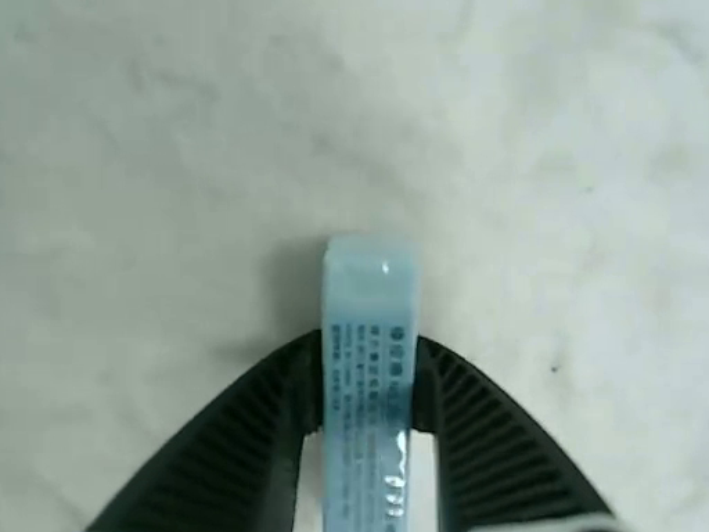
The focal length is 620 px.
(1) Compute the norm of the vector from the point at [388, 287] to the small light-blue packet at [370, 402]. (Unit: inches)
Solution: 0.9 inches
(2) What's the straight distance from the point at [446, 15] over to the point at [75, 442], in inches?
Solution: 4.4 inches
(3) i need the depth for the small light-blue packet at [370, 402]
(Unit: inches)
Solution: 4.7 inches
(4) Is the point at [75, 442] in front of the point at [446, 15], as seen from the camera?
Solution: No
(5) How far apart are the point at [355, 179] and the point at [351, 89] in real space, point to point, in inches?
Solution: 0.6 inches
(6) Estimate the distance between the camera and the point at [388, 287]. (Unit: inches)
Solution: 4.5 inches
